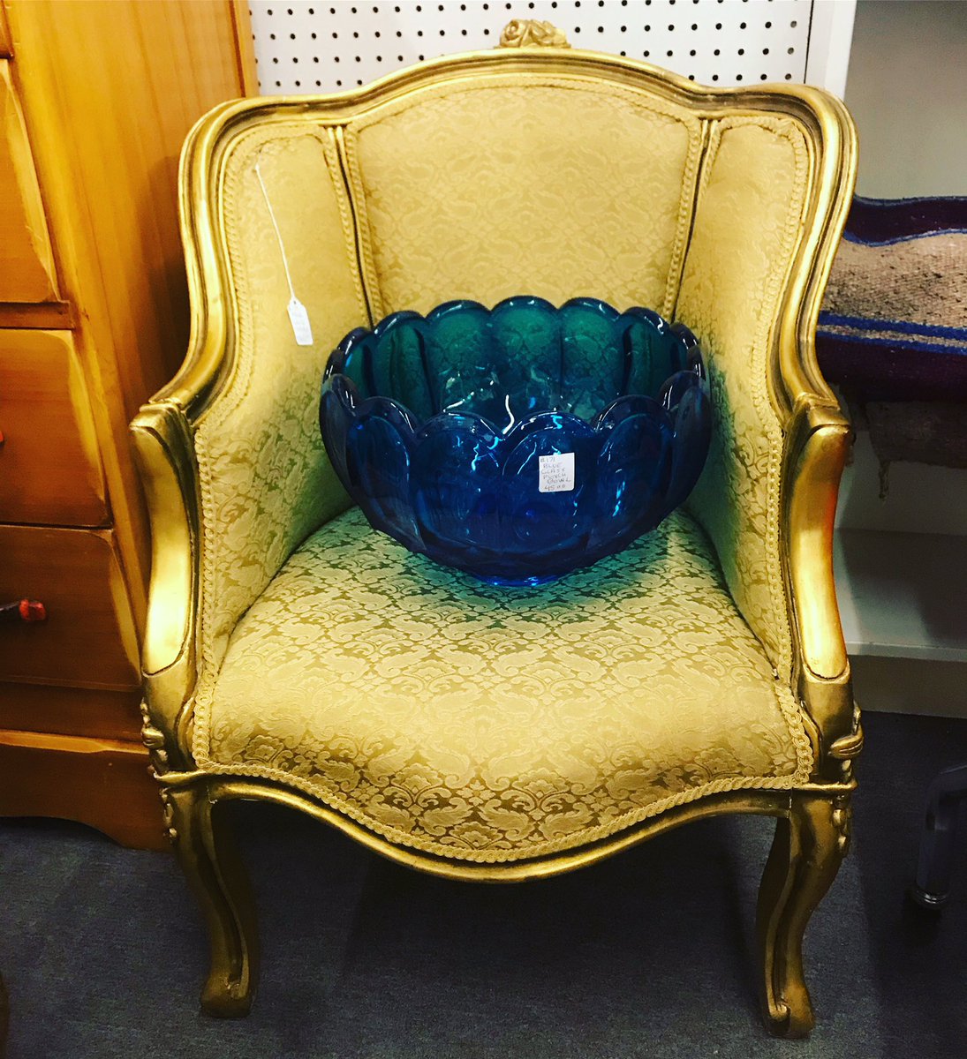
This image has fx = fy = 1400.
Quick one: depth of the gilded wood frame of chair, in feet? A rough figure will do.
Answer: 4
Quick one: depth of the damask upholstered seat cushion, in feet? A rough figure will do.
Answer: 4
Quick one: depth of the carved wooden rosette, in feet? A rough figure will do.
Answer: 5
